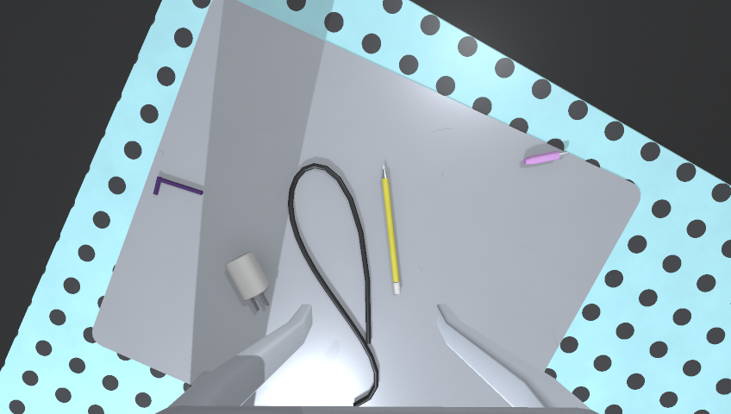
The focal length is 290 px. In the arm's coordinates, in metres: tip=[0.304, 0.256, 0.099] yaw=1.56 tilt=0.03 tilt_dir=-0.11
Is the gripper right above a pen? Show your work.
Pen: pixel (390, 232)
Going straight down, the gripper lands at: (373, 245)
Gap right in the picture: about 0.019 m
Gap up in the picture: about 0.016 m
Picture right, in the arm's axes = (cos(yaw), sin(yaw)) = (cos(1.56), sin(1.56)) = (0.011, 1.000)
Picture up, in the arm's axes = (-sin(yaw), cos(yaw)) = (-1.000, 0.011)
Move = gap right * picture right + gap up * picture up = 0.019 * (0.011, 1.000) + 0.016 * (-1.000, 0.011) = (-0.016, 0.019) m
Goal = tip + move = (0.304, 0.256) + (-0.016, 0.019) = (0.288, 0.275) m
Distance to move = sqrt((-0.016)^2 + 0.019^2) = 0.025 m
Lined up (within 0.02 m)? 0.025 >= 0.02, so no
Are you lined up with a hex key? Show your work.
Hex key: pixel (175, 185)
Going straight down, the gripper lands at: (373, 245)
Gap right in the picture: about -0.226 m
Gap up in the picture: about 0.073 m
Picture right, in the arm's axes = (cos(yaw), sin(yaw)) = (cos(1.56), sin(1.56)) = (0.011, 1.000)
Picture up, in the arm's axes = (-sin(yaw), cos(yaw)) = (-1.000, 0.011)
Move = gap right * picture right + gap up * picture up = -0.226 * (0.011, 1.000) + 0.073 * (-1.000, 0.011) = (-0.075, -0.225) m
Goal = tip + move = (0.304, 0.256) + (-0.075, -0.225) = (0.229, 0.031) m
Distance to move = sqrt((-0.075)^2 + (-0.225)^2) = 0.237 m
Lined up (within 0.02 m)? 0.237 >= 0.02, so no
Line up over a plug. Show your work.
Plug: pixel (248, 278)
Going straight down, the gripper lands at: (373, 245)
Gap right in the picture: about -0.136 m
Gap up in the picture: about -0.028 m
Picture right, in the arm's axes = (cos(yaw), sin(yaw)) = (cos(1.56), sin(1.56)) = (0.011, 1.000)
Picture up, in the arm's axes = (-sin(yaw), cos(yaw)) = (-1.000, 0.011)
Move = gap right * picture right + gap up * picture up = -0.136 * (0.011, 1.000) + (-0.028) * (-1.000, 0.011) = (0.027, -0.136) m
Goal = tip + move = (0.304, 0.256) + (0.027, -0.136) = (0.331, 0.120) m
Distance to move = sqrt(0.027^2 + (-0.136)^2) = 0.139 m
Lined up before moving (within 0.02 m)? 0.139 >= 0.02, so no
